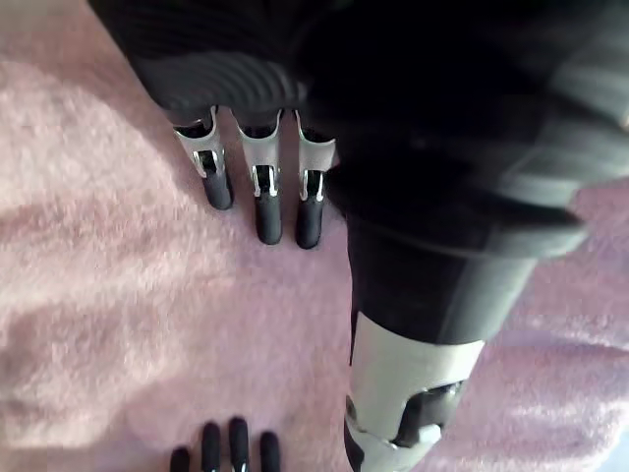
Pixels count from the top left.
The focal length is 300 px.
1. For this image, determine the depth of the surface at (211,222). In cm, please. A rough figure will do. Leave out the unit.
13
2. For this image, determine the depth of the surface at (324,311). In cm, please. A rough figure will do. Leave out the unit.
15
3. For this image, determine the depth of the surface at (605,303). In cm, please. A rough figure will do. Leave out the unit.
14
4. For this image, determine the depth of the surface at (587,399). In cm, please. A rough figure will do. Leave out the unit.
14
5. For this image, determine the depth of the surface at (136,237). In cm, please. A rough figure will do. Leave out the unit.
13
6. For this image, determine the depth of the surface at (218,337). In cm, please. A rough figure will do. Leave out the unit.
15
